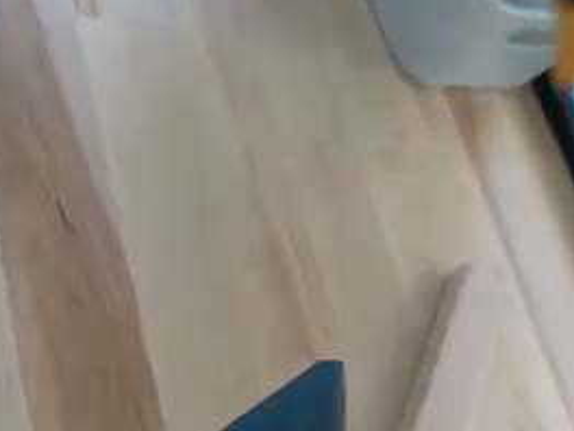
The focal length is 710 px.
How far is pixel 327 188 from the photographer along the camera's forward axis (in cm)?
36.5

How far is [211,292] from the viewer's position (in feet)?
1.003

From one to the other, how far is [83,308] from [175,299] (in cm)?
3.5

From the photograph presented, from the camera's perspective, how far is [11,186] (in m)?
0.288

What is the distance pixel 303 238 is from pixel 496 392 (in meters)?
0.131

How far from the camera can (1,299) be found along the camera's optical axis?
0.266 metres

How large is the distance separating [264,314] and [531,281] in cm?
18.6

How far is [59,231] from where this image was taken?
0.945ft

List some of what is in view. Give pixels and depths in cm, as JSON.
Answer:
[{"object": "plain light-wood plank", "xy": [438, 408], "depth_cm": 32.0}]

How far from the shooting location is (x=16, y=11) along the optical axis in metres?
0.327

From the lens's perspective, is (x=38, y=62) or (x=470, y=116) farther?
(x=470, y=116)

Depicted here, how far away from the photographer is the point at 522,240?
42.6cm

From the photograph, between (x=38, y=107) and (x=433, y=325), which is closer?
(x=38, y=107)

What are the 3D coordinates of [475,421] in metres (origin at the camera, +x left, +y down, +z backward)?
(-0.094, 0.103, -0.339)

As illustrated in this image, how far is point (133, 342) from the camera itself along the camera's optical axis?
28.0 centimetres

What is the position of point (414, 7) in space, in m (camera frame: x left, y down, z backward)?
(-0.076, -0.122, -0.418)

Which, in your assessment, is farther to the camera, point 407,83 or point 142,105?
point 407,83
